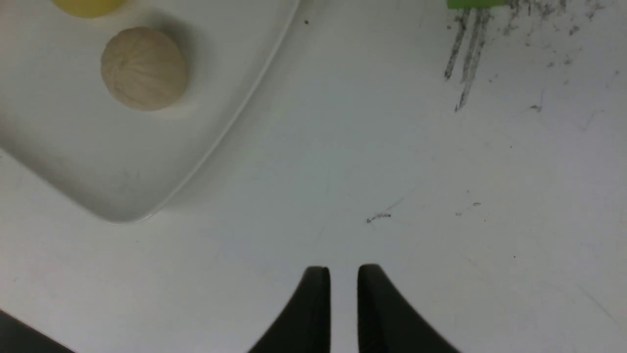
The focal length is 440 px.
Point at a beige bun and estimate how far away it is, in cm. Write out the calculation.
Location: (144, 68)
Endpoints: (110, 92), (178, 47)
Apparent size = √((178 - 110)² + (92 - 47)²) = 82 px
Real size ≈ 5.1 cm
Depth = focal length · real size / apparent size = 440 · 5.1 / 82 = 27.4 cm
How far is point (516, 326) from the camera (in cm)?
28.3
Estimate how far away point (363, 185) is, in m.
0.297
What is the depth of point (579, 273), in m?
0.280
